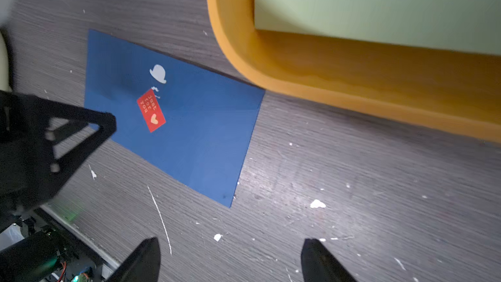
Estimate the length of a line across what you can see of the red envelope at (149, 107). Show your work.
True span ≈ 3.7 cm
Edge pixels: (144, 94), (158, 127)
Span in pixels = √((158 − 144)² + (127 − 94)²) = 36 px
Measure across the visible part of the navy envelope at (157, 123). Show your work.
True span ≈ 11.3 cm
Edge pixels: (145, 159), (180, 60)
Span in pixels = √((180 − 145)² + (159 − 60)²) = 105 px
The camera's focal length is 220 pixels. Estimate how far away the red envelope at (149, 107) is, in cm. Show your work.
Distance = focal length × true span ÷ span in pixels = 220 × 3.7 ÷ 36 = 22.6 cm
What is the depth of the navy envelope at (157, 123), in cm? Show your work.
Distance = focal length × true span ÷ span in pixels = 220 × 11.3 ÷ 105 = 23.7 cm
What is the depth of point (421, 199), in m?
0.15
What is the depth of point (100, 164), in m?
0.29
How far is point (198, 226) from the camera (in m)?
0.23
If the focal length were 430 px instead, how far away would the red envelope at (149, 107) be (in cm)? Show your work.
Distance = focal length × true span ÷ span in pixels = 430 × 3.7 ÷ 36 = 44.2 cm
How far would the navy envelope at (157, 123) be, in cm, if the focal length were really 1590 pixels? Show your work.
Distance = focal length × true span ÷ span in pixels = 1590 × 11.3 ÷ 105 = 171.1 cm
